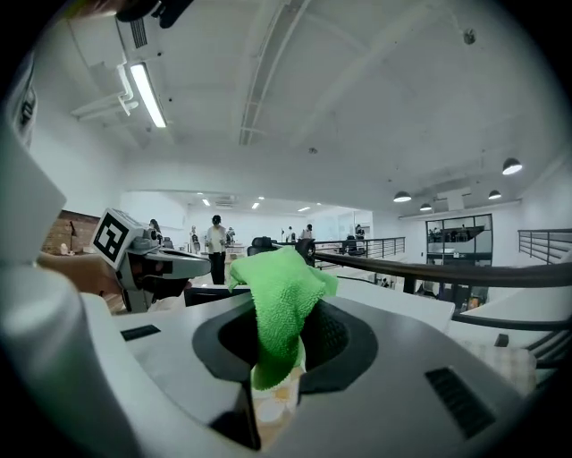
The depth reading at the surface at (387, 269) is 0.657 metres.
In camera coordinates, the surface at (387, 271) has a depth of 0.658 metres.
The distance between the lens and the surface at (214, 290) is 0.441 metres.
